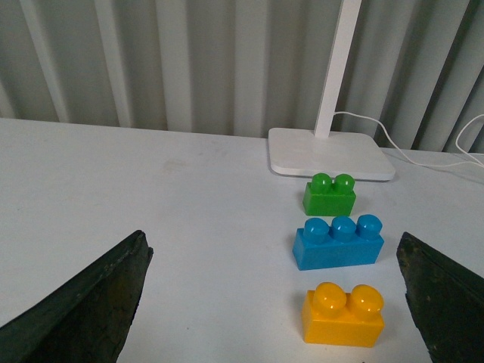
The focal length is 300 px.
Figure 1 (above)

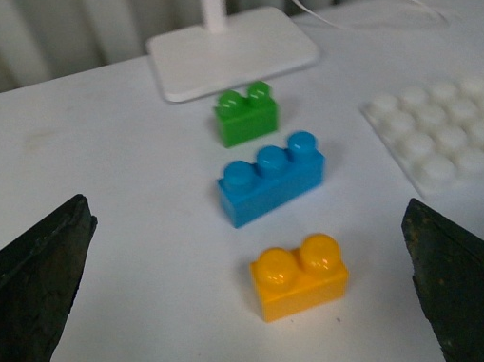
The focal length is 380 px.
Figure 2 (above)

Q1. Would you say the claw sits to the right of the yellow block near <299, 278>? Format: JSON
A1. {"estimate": false}

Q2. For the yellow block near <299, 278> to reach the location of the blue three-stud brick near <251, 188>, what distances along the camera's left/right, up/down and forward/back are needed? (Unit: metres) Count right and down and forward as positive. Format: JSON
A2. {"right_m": -0.026, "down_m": -0.053, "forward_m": 0.060}

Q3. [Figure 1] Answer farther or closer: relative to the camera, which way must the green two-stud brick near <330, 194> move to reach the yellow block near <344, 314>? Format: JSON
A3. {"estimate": "closer"}

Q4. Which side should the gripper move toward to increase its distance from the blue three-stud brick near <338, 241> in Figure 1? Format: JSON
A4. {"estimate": "left"}

